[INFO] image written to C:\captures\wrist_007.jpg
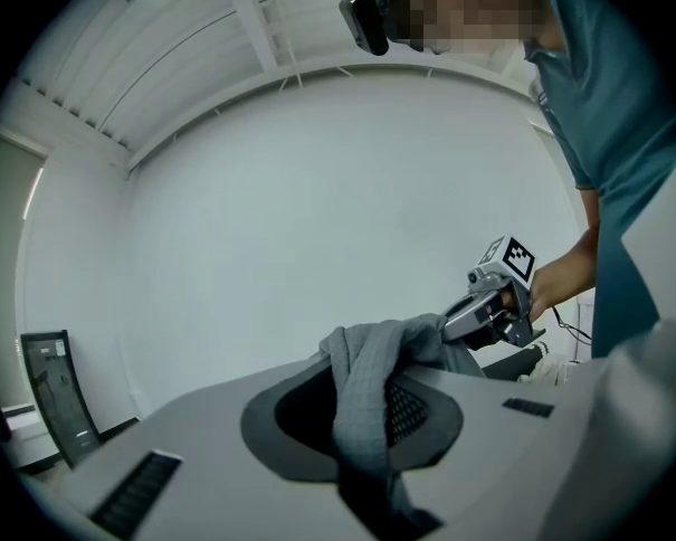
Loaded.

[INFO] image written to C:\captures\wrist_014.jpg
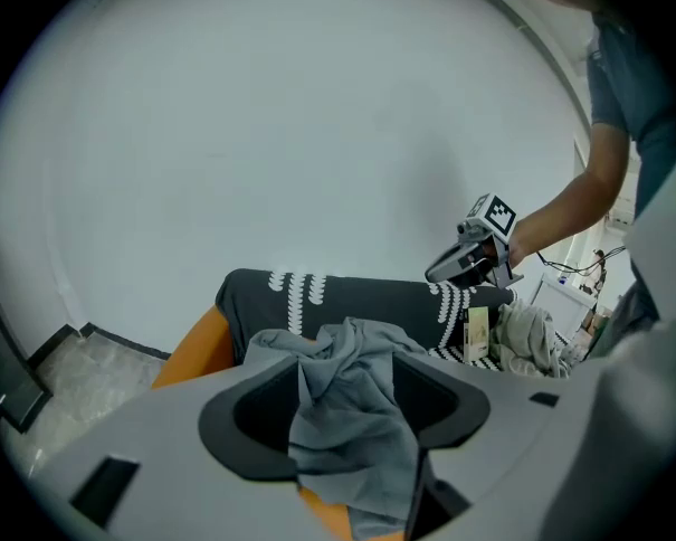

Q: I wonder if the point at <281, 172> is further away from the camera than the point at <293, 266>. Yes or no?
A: no
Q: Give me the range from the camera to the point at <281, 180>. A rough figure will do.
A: 479 mm
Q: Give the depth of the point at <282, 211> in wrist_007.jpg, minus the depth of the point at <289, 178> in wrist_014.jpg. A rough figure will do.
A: 303 mm
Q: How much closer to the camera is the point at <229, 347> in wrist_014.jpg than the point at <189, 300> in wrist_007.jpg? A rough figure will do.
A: 348 mm
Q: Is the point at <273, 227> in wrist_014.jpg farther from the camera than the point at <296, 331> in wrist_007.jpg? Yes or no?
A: no
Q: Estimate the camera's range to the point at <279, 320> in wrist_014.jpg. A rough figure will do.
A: 504 mm
